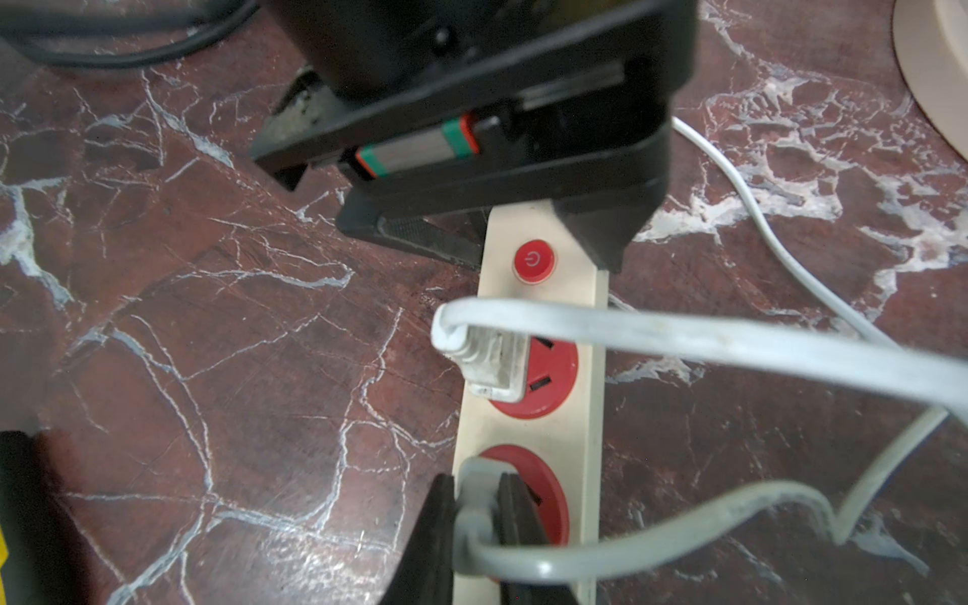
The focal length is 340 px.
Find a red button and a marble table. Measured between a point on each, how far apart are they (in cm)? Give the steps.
Red button: at (534, 261), depth ~ 12.8 cm
Marble table: at (210, 340), depth ~ 16.5 cm
Difference across the image ~ 15.4 cm
Depth difference = 16.5 - 12.8 = 3.7 cm
Straight-line distance = sqrt(difference across the image**2 + depth difference**2) = sqrt(15.4**2 + 3.7**2) = 15.8 cm
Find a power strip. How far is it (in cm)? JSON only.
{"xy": [590, 418], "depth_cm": 11.0}
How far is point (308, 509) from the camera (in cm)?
14.2
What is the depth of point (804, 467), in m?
0.137
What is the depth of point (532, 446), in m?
0.112
